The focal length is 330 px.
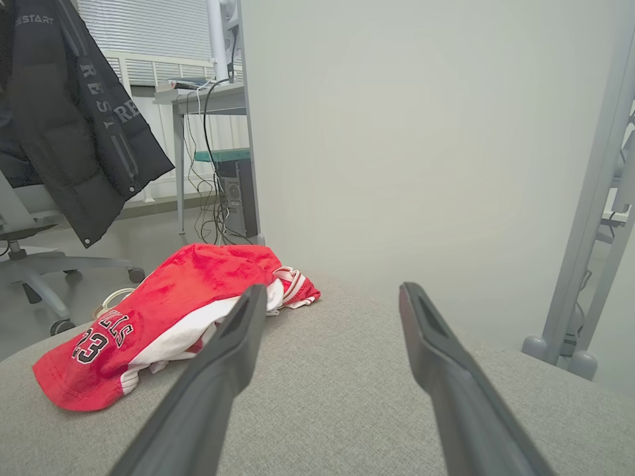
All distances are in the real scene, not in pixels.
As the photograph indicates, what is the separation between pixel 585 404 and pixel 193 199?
242.6 cm

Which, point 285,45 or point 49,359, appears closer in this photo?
point 49,359

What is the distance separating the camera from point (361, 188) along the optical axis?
2.622 feet

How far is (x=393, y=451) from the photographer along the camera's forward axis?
8.54 inches

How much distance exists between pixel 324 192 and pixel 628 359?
2.337 ft

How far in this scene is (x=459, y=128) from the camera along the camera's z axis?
59.3 centimetres

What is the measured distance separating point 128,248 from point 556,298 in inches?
74.92

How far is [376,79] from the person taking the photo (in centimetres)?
70.2

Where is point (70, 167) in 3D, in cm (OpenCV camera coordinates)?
(-73.2, -20.8, 99.4)

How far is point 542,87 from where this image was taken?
48.6 centimetres

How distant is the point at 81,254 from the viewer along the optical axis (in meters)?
1.68

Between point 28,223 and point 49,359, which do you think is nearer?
point 49,359

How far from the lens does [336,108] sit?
0.80 metres

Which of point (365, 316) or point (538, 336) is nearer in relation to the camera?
point (365, 316)

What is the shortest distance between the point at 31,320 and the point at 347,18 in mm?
1360

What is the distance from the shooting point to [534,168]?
514 mm

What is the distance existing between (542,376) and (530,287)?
29.5 cm

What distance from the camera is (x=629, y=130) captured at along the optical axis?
1.391 ft

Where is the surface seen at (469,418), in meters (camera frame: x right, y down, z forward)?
(0.029, 0.035, 0.058)

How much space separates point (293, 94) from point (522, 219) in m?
0.65

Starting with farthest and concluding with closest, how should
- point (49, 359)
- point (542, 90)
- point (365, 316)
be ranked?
point (542, 90) → point (365, 316) → point (49, 359)

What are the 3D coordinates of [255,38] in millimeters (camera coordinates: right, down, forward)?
(-175, -568, 974)

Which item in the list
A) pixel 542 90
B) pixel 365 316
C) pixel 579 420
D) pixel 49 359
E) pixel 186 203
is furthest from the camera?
pixel 186 203
